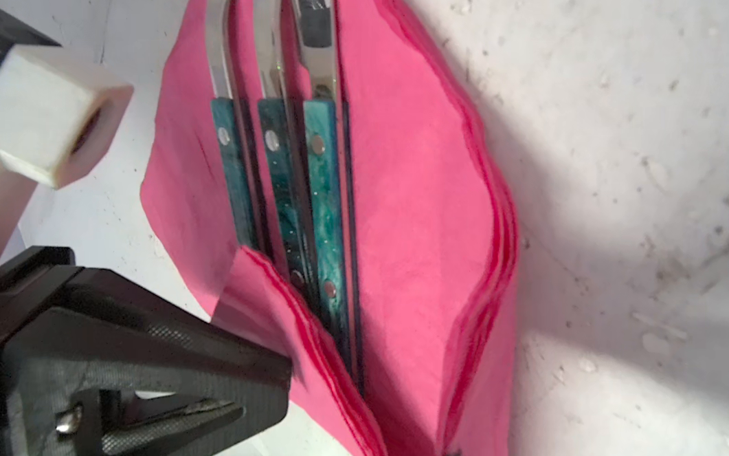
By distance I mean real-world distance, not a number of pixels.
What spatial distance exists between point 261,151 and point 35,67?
0.210ft

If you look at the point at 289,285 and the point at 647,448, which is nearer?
the point at 647,448

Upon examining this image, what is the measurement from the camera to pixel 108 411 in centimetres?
17.4

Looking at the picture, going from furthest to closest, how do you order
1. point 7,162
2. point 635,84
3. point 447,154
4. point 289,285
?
point 289,285 > point 7,162 > point 447,154 > point 635,84

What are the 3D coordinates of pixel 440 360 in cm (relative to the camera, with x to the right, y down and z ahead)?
(2.4, 3.7, 13.8)

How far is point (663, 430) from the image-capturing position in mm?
96

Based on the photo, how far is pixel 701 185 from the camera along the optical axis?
7.8 centimetres

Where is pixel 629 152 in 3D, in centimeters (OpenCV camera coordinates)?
(5.4, -1.4, 8.6)

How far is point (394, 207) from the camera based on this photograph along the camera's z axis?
0.438 ft

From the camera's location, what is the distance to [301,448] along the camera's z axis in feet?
0.767

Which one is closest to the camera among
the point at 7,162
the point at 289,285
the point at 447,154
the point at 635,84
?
the point at 635,84

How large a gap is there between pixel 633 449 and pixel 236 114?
0.154 m

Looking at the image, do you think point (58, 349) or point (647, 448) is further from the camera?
point (58, 349)

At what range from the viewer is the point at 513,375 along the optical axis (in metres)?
0.122

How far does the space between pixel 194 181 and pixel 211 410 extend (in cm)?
9.5

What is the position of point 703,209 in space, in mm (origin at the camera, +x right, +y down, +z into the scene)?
(65, -3, 79)

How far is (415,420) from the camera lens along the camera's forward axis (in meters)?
0.153

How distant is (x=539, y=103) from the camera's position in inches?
3.80

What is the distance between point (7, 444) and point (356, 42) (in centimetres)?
14.4

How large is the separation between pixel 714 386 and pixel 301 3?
0.444ft

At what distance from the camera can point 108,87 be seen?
0.143m

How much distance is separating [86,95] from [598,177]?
0.429ft

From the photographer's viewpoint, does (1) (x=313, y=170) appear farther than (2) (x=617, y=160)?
Yes
